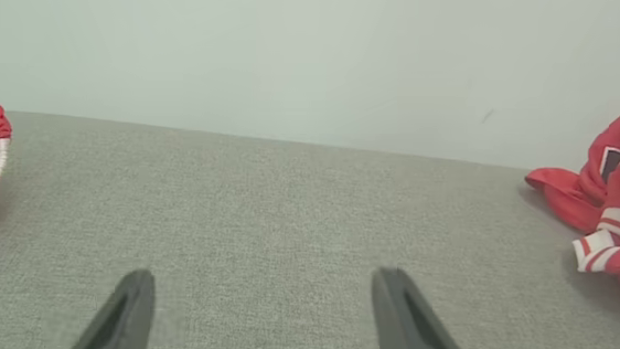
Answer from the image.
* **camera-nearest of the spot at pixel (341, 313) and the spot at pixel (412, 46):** The spot at pixel (341, 313).
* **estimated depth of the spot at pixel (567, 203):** 0.401 m.
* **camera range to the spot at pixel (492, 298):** 0.296 m.
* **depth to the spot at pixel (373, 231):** 0.340 m.
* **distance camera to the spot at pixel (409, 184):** 0.419 m.
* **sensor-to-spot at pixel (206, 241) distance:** 0.304 m.
